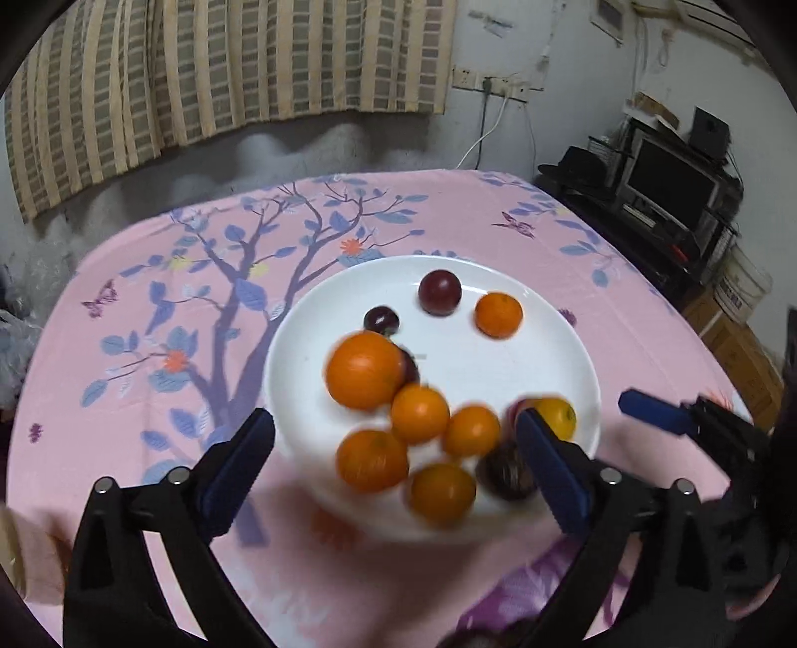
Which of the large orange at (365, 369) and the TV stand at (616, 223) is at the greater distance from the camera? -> the TV stand
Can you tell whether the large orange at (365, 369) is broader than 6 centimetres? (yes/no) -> no
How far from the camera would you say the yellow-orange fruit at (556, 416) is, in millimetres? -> ~171 millimetres
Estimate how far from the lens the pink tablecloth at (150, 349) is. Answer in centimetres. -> ~23.0 centimetres
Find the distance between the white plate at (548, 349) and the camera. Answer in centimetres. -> ~25.0 centimetres
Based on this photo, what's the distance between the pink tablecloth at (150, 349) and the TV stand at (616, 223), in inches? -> ~49.0 inches
